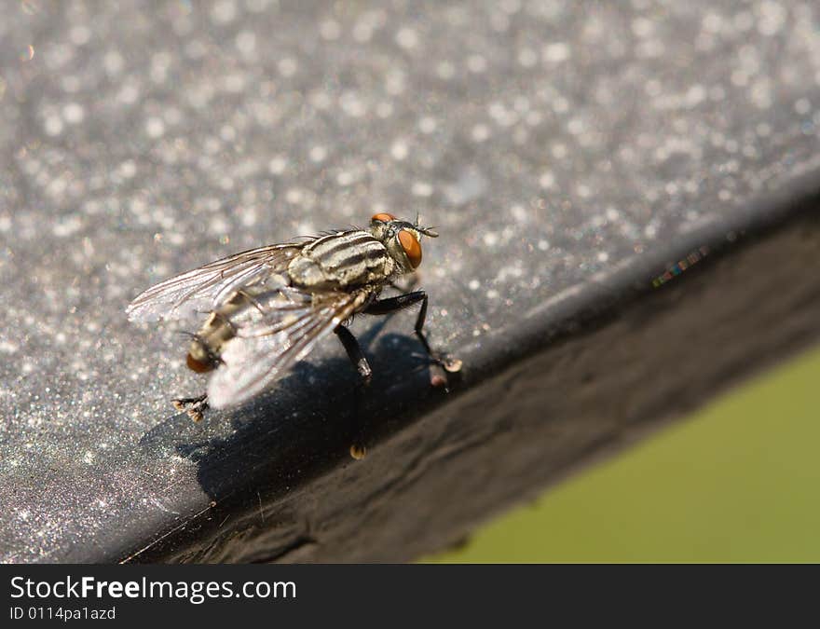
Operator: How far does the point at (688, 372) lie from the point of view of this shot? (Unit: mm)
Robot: The camera is 67 mm from the point at (688, 372).
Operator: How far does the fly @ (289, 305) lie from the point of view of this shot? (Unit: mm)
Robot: The camera is 56 mm from the fly @ (289, 305).
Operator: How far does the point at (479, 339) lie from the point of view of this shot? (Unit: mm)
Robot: The camera is 58 mm from the point at (479, 339).
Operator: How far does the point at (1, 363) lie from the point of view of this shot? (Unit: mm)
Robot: The camera is 58 mm from the point at (1, 363).
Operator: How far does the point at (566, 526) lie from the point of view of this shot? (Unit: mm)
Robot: The camera is 71 mm from the point at (566, 526).
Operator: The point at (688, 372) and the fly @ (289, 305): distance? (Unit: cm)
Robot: About 2.1 cm.
